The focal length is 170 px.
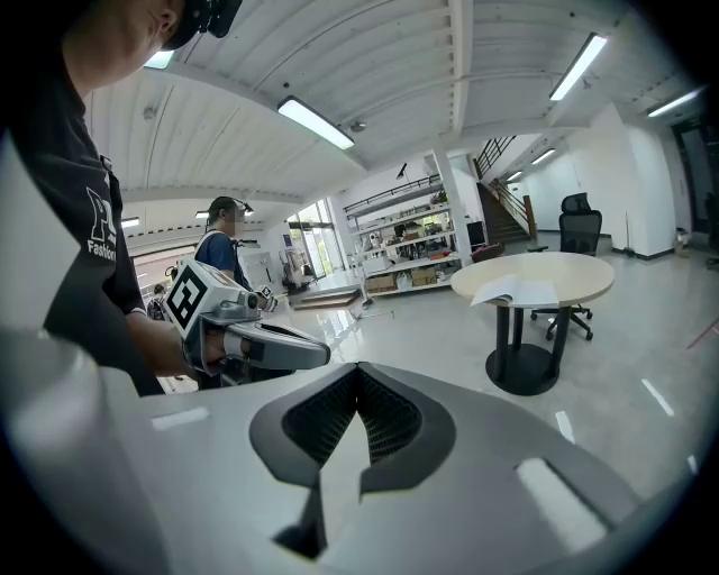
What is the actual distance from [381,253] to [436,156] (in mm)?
2154

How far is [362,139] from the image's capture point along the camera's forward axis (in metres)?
2.38

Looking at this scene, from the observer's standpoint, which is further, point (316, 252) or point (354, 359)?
point (316, 252)

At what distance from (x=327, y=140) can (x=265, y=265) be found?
381.0cm

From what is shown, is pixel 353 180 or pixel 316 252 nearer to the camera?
pixel 353 180

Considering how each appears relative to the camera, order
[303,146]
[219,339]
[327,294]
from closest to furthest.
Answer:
1. [219,339]
2. [303,146]
3. [327,294]

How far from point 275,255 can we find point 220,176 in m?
3.41

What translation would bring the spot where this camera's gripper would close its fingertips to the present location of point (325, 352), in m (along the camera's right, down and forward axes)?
(-0.030, 0.018, 0.058)

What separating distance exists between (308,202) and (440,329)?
4.13 m

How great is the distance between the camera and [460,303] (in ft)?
7.38

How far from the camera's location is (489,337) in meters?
1.37

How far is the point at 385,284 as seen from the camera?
128.46 inches

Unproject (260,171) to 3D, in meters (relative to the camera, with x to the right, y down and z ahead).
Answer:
(-1.735, -1.916, 2.355)

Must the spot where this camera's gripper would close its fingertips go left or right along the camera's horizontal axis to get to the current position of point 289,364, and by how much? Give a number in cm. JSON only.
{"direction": "left", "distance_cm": 6.2}

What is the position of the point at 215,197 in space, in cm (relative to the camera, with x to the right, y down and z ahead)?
(-252.5, -148.4, 221.5)

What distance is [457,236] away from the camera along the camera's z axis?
269.0 centimetres

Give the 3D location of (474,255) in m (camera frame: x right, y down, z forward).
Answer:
(1.832, -0.444, 2.441)

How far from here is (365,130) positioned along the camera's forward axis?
7.060ft

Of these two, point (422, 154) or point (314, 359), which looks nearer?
point (314, 359)

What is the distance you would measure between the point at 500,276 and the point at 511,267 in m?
0.20

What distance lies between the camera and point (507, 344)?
834mm

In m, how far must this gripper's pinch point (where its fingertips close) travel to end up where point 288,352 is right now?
0.08

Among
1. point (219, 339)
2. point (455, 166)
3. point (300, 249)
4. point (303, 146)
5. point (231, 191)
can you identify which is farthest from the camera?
point (455, 166)

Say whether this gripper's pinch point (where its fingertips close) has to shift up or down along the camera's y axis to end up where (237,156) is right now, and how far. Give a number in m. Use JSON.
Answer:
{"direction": "up", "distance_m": 1.856}

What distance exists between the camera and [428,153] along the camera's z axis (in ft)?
9.00

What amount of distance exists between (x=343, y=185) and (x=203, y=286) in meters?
4.09

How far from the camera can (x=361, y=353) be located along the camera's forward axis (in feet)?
6.03
